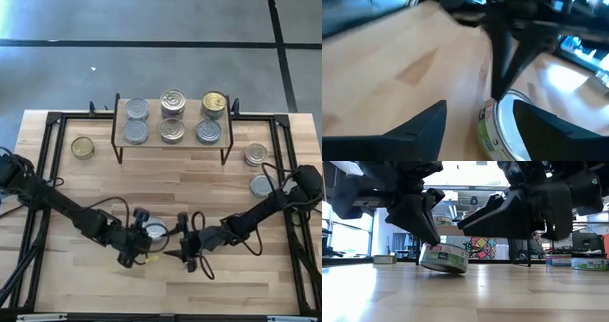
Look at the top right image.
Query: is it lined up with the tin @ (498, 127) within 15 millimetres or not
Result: no
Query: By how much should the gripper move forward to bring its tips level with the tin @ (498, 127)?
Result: The forward distance from the fingertips along the tool axis to the tin @ (498, 127) is 0.014 metres.
